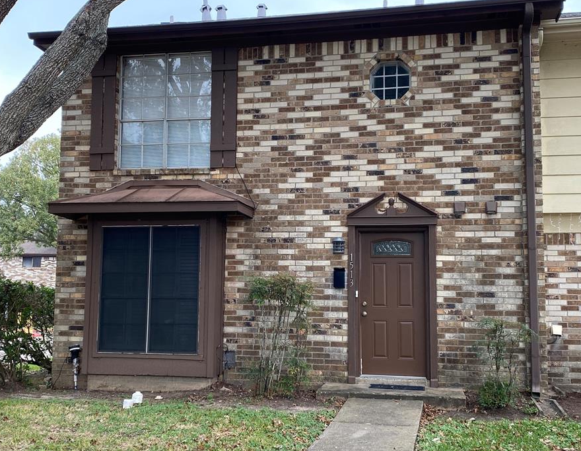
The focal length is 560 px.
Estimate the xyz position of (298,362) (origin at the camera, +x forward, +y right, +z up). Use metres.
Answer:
(7.07, 0.10, -1.72)

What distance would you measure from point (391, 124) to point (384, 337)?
110 inches

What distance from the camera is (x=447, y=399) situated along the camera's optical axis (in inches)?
252

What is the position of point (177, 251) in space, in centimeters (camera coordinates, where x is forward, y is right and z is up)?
(735, -148, -35)

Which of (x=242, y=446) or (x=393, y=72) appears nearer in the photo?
(x=242, y=446)

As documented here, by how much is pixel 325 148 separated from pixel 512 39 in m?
2.74

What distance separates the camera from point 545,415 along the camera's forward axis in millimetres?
6055

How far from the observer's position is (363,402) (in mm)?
6428

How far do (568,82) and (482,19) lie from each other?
1708mm

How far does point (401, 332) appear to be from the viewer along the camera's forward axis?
23.8 feet

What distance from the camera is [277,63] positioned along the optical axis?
25.3 feet

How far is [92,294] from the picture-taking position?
741cm

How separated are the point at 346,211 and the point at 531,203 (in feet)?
7.40

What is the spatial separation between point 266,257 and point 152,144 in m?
2.32

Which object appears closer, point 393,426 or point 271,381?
point 393,426

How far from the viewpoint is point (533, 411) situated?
20.0 ft

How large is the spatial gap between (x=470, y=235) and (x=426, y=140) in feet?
4.39

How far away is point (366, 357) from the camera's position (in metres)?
7.30

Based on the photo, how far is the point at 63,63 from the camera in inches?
185

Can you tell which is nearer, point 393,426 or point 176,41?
point 393,426

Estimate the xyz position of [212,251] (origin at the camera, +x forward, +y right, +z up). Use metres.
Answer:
(7.25, -1.00, -0.33)
